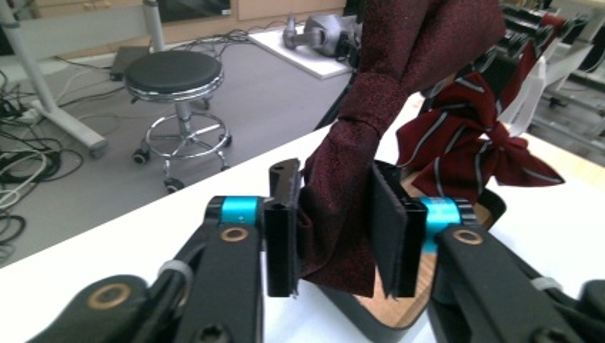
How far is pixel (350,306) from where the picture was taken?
0.223 m.
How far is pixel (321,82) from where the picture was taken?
2.043 m.
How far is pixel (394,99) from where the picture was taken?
0.096 m.
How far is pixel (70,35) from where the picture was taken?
1.335 m.
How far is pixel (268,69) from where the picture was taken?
2.120 m.
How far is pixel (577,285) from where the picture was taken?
0.274 m.
